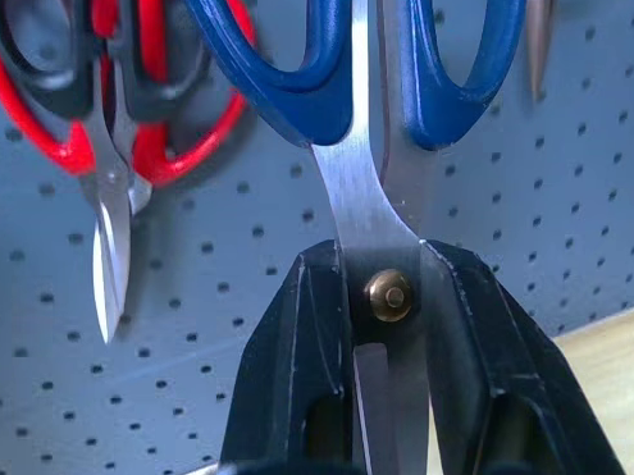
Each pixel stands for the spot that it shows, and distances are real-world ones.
How much distance lies between point column 218, row 9 and point column 119, row 343, point to point?
Estimated: 21.2 cm.
How much distance lies between point column 400, row 62 and point column 506, row 220, point to point?
Estimated: 19.5 cm.
How much distance lies between point column 516, row 411 and point column 258, row 473, point to point?
Estimated: 3.3 cm.
how far away is point column 606, row 337 from the camera in this shot
I'd estimate 32.6 cm.
